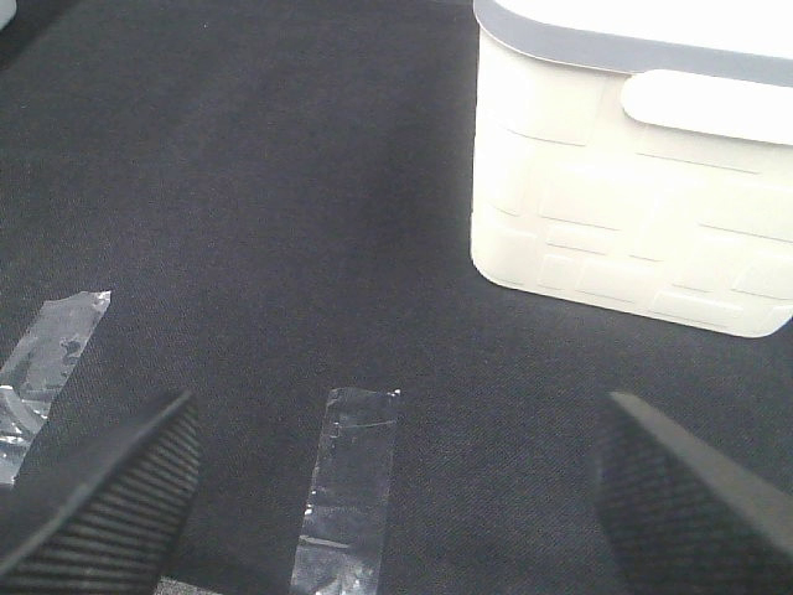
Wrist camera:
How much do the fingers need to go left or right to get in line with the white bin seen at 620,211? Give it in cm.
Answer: Right by 12.6 cm
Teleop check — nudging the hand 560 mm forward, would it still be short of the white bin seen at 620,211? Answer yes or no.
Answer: No
